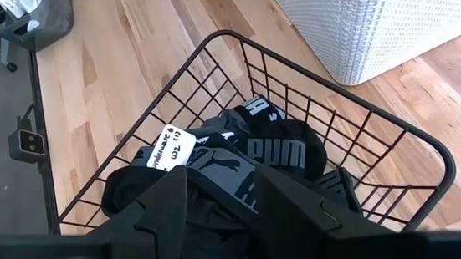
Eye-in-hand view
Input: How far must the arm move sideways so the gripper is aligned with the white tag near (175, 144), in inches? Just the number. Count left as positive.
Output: +1.4
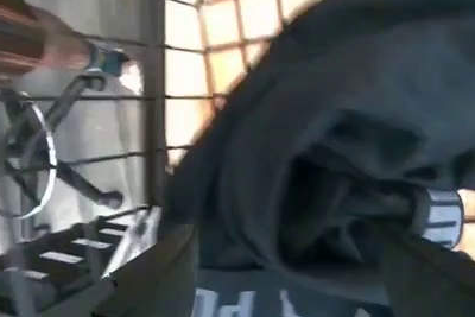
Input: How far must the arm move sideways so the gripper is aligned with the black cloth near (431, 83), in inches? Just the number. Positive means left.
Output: -2.0
